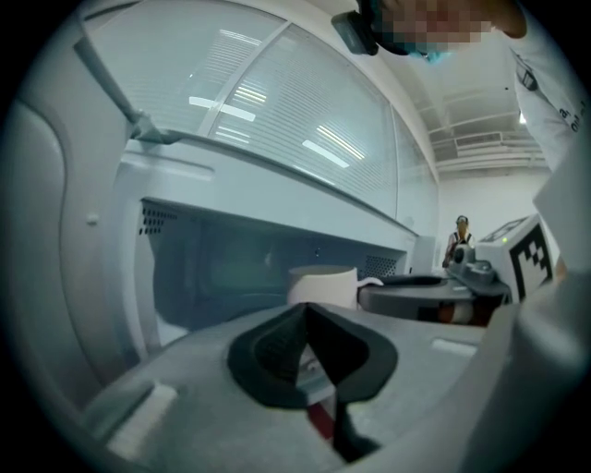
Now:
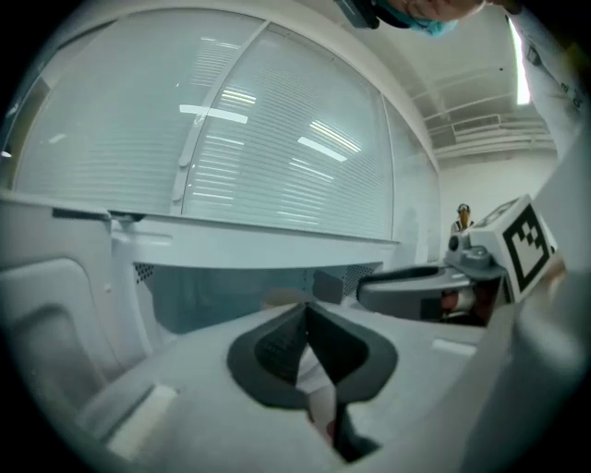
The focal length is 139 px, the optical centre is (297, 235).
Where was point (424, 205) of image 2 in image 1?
[422, 215]
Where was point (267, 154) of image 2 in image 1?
[278, 152]
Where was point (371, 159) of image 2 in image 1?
[374, 167]
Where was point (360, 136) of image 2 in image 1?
[366, 143]
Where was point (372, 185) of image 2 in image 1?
[375, 191]
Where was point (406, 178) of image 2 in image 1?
[406, 188]
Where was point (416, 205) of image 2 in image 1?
[414, 214]
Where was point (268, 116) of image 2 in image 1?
[280, 117]
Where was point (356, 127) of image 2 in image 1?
[361, 136]
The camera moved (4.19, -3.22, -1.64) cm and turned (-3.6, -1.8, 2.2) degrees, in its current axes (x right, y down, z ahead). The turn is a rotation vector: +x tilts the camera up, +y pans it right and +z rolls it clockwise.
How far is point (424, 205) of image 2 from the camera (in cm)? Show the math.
Same point in image 1: (422, 215)
Lens distortion: too large to triangulate
Depth ≈ 141.7 cm
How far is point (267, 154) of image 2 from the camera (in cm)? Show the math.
Same point in image 1: (278, 152)
Lens distortion: too large to triangulate
Depth ≈ 45.7 cm
